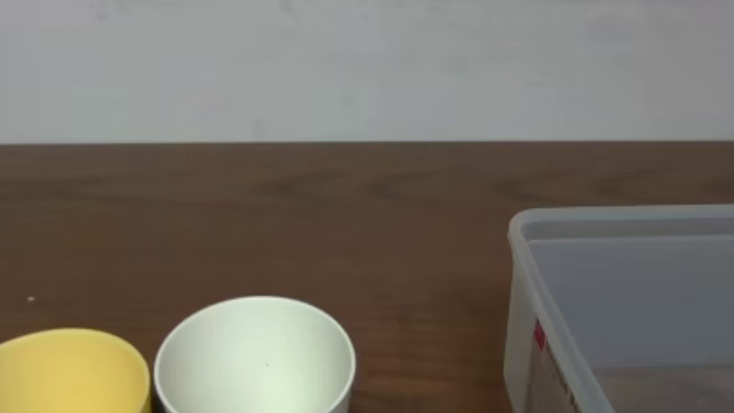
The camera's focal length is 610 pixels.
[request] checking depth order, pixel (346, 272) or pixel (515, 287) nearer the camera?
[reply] Pixel (515, 287)
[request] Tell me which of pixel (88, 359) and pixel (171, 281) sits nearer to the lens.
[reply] Pixel (88, 359)
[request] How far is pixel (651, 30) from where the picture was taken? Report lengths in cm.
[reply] About 57.1 centimetres
